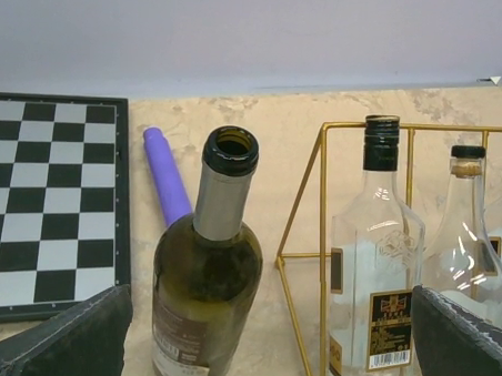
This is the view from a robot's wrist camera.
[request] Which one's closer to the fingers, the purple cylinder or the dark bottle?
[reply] dark bottle
